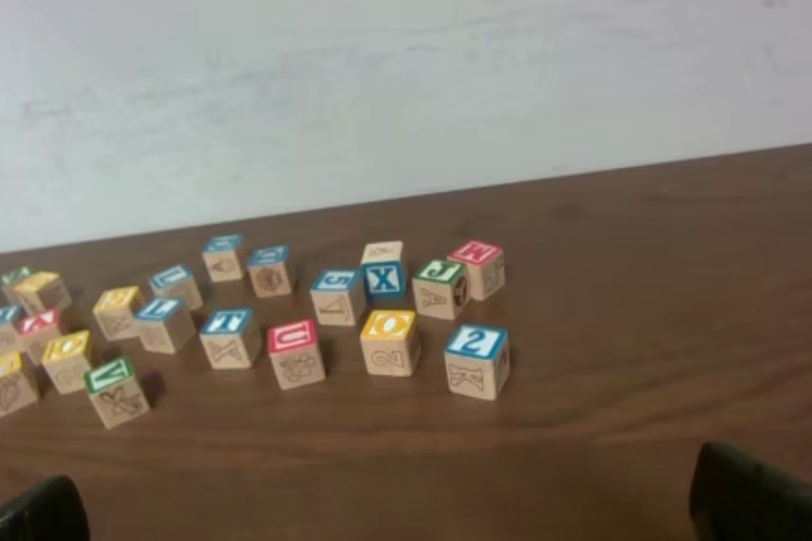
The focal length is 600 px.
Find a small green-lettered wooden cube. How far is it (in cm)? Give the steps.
Position in the image: (113, 390)
Edges: (104, 366), (127, 420)
Size in pixels = √((127 − 104)² + (420 − 366)²) = 59 px
True size ≈ 3.8 cm
Distance = focal length × true size ÷ size in pixels = 600 × 3.8 ÷ 59 = 38.6 cm
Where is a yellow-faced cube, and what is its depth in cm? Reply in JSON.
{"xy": [8, 383], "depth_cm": 41.1}
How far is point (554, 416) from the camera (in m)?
0.329
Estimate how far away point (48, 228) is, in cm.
67.3
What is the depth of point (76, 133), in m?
0.612
